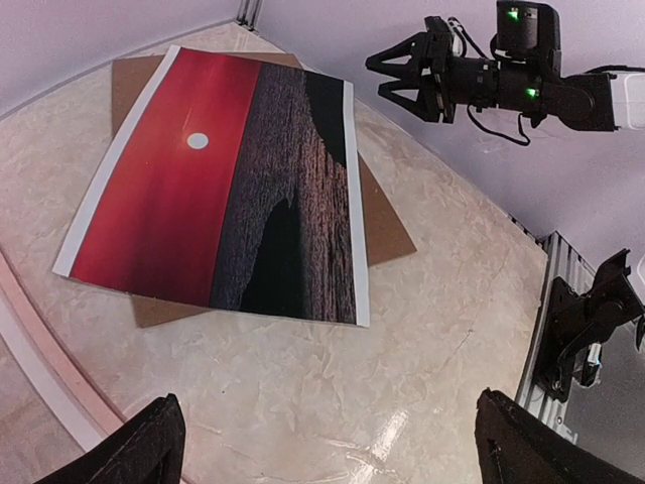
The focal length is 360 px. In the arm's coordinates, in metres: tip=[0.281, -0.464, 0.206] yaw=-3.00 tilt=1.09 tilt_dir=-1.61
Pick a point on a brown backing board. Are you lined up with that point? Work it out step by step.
Brown backing board: at (388, 242)
Going straight down, the gripper lands at: (247, 442)
Gap right in the image ≈ 0.141 m
Gap up in the image ≈ 0.214 m
Image right, in the arm's axes = (cos(yaw), sin(yaw)) = (cos(-3.00), sin(-3.00)) = (-0.990, -0.141)
Image up, in the arm's axes = (-sin(yaw), cos(yaw)) = (0.141, -0.990)
Move = gap right × image right + gap up × image up = 0.141 × (-0.990, -0.141) + 0.214 × (0.141, -0.990) = (-0.109, -0.232) m
Target = tip + move = (0.281, -0.464) + (-0.109, -0.232) = (0.172, -0.696) m
Distance to move = √((-0.109)² + (-0.232)²) = 0.256 m
Lined up (within 0.02 m)? 0.256 ≥ 0.02, so no
